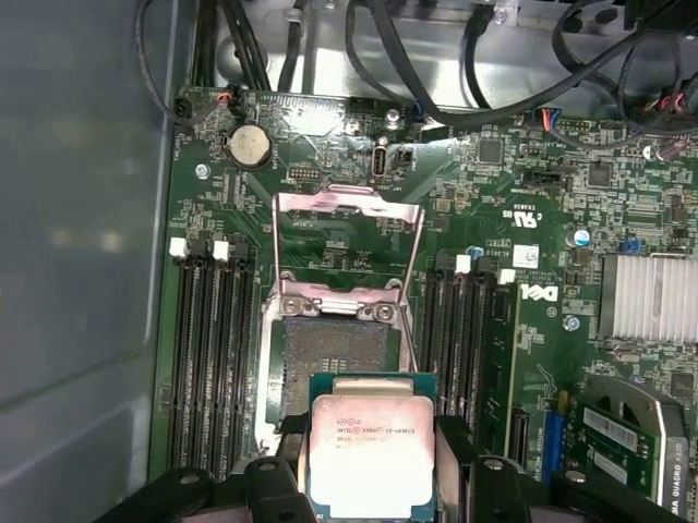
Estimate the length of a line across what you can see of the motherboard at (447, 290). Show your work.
Physical size ≈ 26.9 cm
Endpoints: (162, 282), (689, 298)
Size in the image = √((689 - 162)² + (298 - 282)²) = 527 px
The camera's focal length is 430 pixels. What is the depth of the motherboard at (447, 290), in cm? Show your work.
Distance = focal length × physical size / size in the image = 430 × 26.9 / 527 = 21.9 cm
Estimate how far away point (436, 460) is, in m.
0.142
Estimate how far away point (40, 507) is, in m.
0.149
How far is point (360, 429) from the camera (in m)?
0.148
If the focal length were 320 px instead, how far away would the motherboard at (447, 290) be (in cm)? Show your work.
Distance = focal length × physical size / size in the image = 320 × 26.9 / 527 = 16.3 cm
